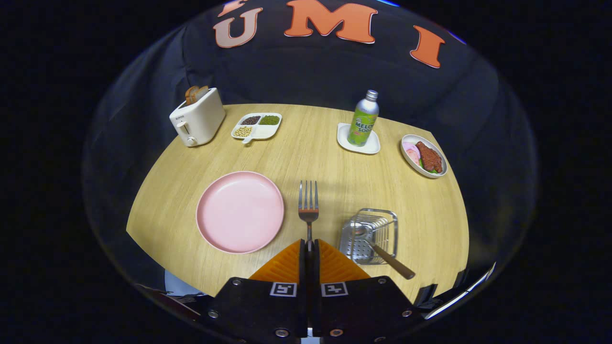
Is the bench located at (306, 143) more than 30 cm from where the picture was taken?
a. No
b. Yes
b. Yes
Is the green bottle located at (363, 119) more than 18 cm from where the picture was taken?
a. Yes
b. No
a. Yes
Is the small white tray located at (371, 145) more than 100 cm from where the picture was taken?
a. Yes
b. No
b. No
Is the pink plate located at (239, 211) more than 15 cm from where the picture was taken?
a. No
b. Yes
b. Yes
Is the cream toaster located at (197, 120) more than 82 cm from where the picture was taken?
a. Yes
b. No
b. No
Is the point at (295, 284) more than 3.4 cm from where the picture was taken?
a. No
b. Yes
b. Yes
